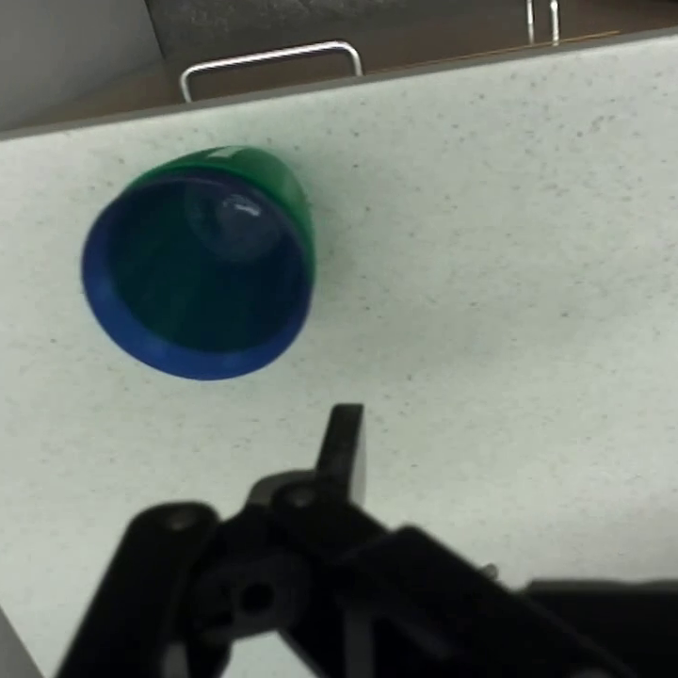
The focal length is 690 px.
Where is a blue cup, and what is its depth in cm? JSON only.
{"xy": [127, 315], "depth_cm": 26.3}
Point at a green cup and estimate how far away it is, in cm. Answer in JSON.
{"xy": [272, 180], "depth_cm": 26.7}
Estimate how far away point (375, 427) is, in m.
0.392
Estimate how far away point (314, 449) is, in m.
0.399
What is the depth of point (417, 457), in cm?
40.3
